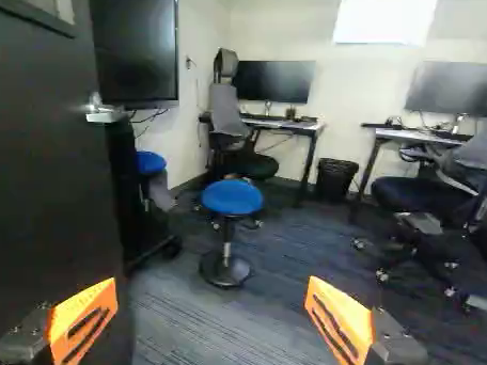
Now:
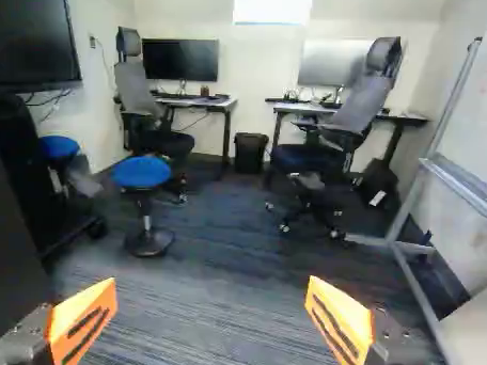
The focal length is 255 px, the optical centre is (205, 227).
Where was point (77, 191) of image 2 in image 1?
[155, 206]
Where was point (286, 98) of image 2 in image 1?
[388, 124]
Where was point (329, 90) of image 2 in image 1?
[446, 118]
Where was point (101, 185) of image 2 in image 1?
[176, 201]
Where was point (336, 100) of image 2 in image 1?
[454, 130]
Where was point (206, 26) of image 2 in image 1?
[302, 47]
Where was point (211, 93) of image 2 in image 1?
[298, 115]
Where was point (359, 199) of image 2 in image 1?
[476, 250]
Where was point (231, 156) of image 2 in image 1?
[311, 182]
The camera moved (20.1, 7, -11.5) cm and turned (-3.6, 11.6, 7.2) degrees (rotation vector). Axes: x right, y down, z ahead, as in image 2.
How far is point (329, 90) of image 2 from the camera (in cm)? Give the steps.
Match in image 1: (446, 118)
Lens distortion: too large to triangulate
Depth ~ 250.3 cm
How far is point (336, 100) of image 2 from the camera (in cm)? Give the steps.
Match in image 1: (454, 130)
Lens distortion: too large to triangulate
Depth ~ 245.8 cm
